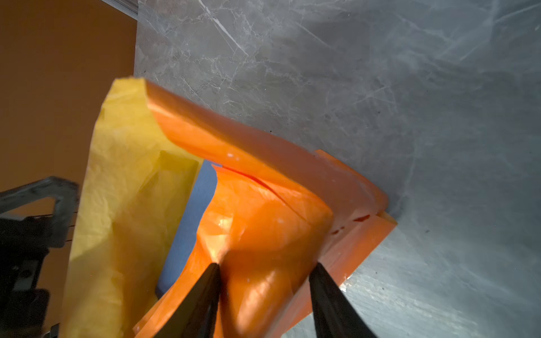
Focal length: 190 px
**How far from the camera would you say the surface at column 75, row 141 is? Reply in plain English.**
The z-distance from the camera to the surface at column 75, row 141 is 52.9 cm.

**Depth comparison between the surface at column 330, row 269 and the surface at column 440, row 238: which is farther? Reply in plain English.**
Of the surface at column 330, row 269 and the surface at column 440, row 238, the camera is farther from the surface at column 440, row 238.

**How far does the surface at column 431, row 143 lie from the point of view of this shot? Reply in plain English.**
The estimated depth of the surface at column 431, row 143 from the camera is 14.9 cm.

